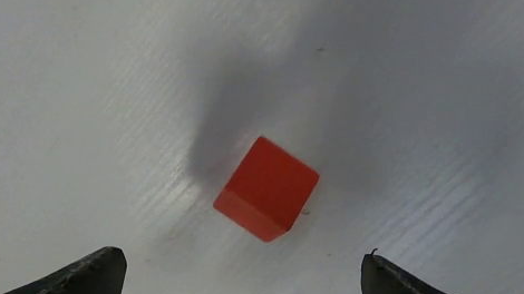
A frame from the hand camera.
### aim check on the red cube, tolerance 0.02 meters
Yes

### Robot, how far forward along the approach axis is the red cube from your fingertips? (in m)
0.035

